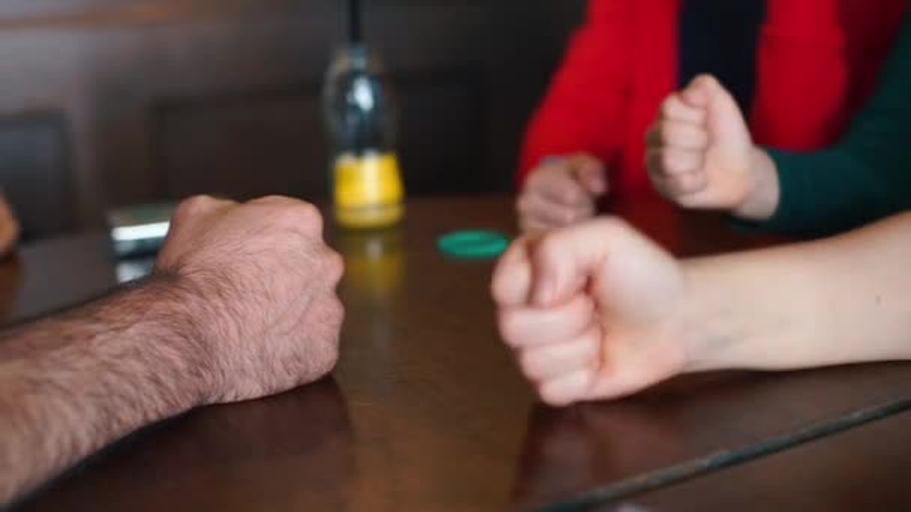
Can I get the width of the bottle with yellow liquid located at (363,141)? 0.06 m
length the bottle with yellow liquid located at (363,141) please 0.18 m
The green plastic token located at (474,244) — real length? 0.06 m
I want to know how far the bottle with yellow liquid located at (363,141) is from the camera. 1.63 m
